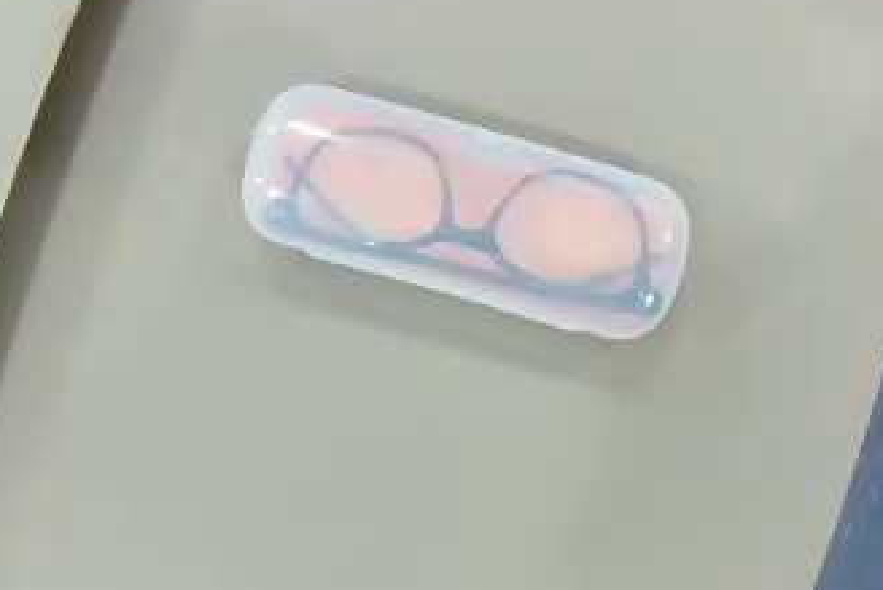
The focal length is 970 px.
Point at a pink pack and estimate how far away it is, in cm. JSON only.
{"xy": [469, 241], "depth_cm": 35.0}
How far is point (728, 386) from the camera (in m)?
0.367
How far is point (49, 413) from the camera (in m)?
0.366
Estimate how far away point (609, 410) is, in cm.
36.7
